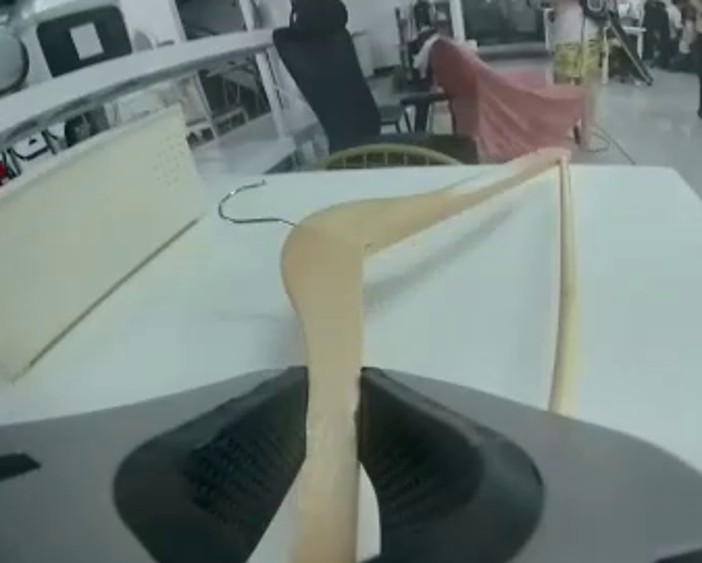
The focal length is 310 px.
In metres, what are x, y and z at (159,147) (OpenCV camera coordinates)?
(-0.223, -0.147, 0.304)

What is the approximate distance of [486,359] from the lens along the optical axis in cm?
17.0

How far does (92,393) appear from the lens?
8.00 inches

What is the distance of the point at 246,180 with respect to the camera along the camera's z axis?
1.523ft

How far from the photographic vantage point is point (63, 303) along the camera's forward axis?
252 millimetres

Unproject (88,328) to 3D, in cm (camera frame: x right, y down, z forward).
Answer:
(-25.7, 5.8, 26.1)

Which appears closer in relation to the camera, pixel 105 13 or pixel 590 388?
pixel 590 388

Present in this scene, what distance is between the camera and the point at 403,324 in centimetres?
20.0

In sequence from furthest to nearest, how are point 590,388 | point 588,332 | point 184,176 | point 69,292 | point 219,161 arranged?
point 219,161, point 184,176, point 69,292, point 588,332, point 590,388

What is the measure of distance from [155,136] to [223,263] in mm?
173

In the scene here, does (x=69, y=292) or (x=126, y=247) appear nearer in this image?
(x=69, y=292)

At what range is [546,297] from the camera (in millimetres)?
188

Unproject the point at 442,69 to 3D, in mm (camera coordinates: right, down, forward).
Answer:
(439, -960, 1211)

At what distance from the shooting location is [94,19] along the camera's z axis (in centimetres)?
44.6

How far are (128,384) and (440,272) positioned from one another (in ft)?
0.806

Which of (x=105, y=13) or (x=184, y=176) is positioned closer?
(x=184, y=176)

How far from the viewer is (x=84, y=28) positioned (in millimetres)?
435

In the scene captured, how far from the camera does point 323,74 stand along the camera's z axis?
0.953 m

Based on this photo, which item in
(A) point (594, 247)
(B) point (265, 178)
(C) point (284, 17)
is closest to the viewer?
(A) point (594, 247)

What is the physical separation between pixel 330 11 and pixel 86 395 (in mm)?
1281

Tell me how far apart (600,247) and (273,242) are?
0.289 m

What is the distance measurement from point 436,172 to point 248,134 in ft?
4.411

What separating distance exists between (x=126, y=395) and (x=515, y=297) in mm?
278
